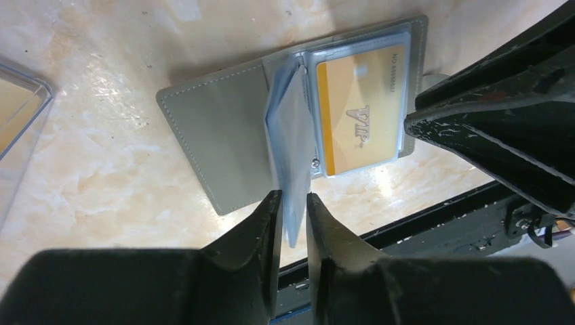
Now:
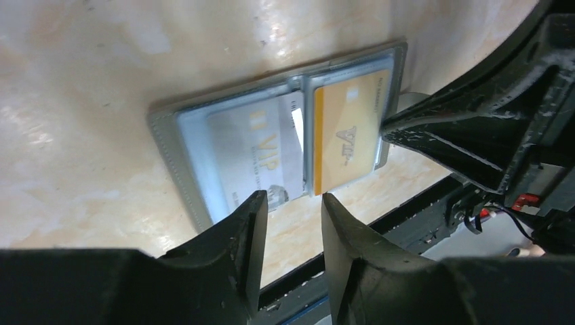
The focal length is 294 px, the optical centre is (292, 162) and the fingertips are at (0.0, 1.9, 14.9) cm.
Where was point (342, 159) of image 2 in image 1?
[356, 140]
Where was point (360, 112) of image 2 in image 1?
[373, 91]
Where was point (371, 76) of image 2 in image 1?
[382, 51]
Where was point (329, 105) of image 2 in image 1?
[335, 82]
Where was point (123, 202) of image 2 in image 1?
[163, 156]
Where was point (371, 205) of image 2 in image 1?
[409, 196]
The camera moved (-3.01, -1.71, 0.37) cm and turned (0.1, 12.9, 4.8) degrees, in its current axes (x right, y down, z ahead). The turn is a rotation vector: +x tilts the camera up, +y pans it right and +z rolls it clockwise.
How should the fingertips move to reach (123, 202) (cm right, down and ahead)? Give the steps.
In image 1: (163, 156)
Lens distortion: small
Without the rotation = (163, 156) rotated by (-0.1, -12.9, -4.8) degrees = (74, 171)
Shift in x = 74 - 123 = -49 px
Pixels from centre = 74 - 292 = -218 px
Depth = (focal length * move right - pixels from centre * move ahead) / shift = (294 * (-3.01) - (-218) * 0.37) / (-49) = (-884.94 - (-80.66)) / (-49) = -804.28 / (-49) = 16.4 cm
Right of the camera = (x - centre x) * depth / focal length = (123 - 292) * 16.4 / 294 = -9.4 cm
Down from the camera = (y - centre y) * depth / focal length = (202 - 162) * 16.4 / 294 = 2.2 cm
From the fingertips = (right, down, depth) - fingertips = (-9.4, 2.2, 16.4) - (0.0, 1.9, 14.9) = (-9.4, 0.3, 1.5) cm
Would the fingertips close on that exact spot? no
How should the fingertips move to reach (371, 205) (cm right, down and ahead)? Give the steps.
In image 1: (409, 196)
Lens distortion: small
Without the rotation = (409, 196) rotated by (-0.1, -12.9, -4.8) degrees = (340, 188)
Shift in x = 340 - 371 = -31 px
Pixels from centre = 340 - 292 = 48 px
Depth = (focal length * move right - pixels from centre * move ahead) / shift = (294 * (-3.01) - 48 * 0.37) / (-31) = (-884.94 - 17.76) / (-31) = -902.7 / (-31) = 29.1 cm
Right of the camera = (x - centre x) * depth / focal length = (371 - 292) * 29.1 / 294 = 7.8 cm
Down from the camera = (y - centre y) * depth / focal length = (205 - 162) * 29.1 / 294 = 4.3 cm
From the fingertips = (right, down, depth) - fingertips = (7.8, 4.3, 29.1) - (0.0, 1.9, 14.9) = (7.8, 2.4, 14.2) cm
Would the fingertips close on that exact spot? no
